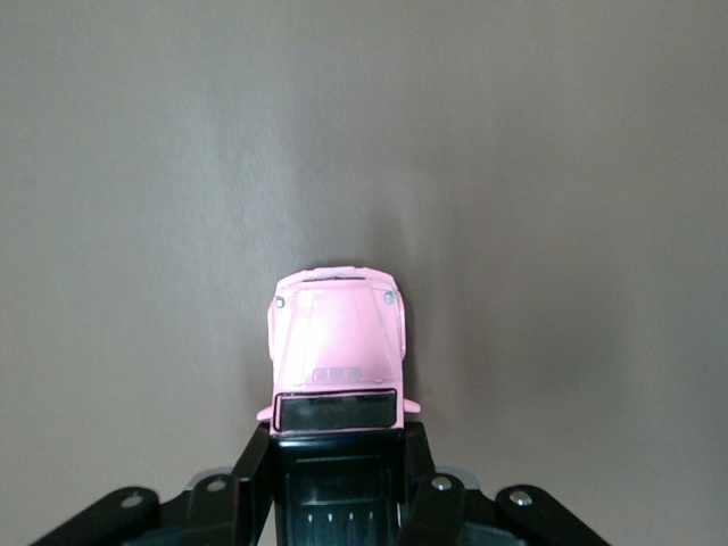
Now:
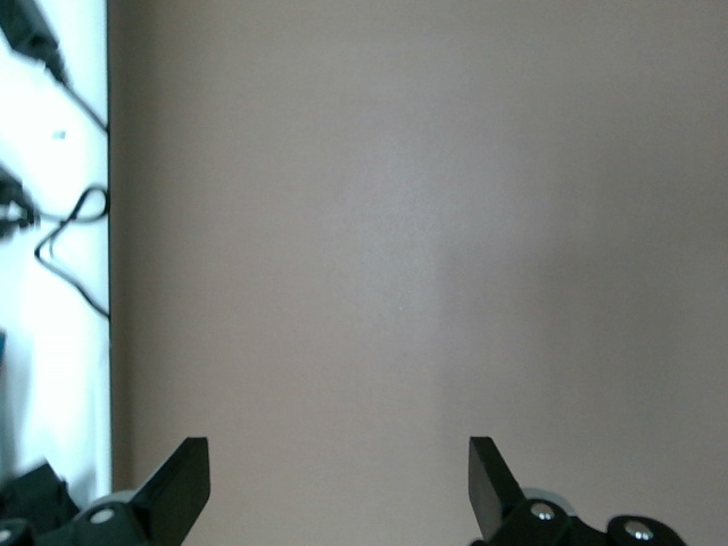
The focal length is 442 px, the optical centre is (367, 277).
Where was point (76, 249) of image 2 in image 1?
out of view
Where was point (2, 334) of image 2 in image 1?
out of view
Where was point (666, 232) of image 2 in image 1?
[526, 189]
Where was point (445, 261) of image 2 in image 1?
[63, 301]
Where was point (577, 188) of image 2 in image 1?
[335, 104]
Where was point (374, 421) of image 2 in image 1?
out of view
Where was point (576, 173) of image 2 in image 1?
[328, 71]
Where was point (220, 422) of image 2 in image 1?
out of view
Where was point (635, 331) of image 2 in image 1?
[492, 408]
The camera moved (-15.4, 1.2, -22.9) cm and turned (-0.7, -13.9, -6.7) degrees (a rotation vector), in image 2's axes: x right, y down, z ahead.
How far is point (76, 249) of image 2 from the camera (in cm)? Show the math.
In image 1: out of view, so can't triangulate
Depth ≈ 51.0 cm
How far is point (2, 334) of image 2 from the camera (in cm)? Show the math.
In image 1: out of view, so can't triangulate
Depth ≈ 50.1 cm
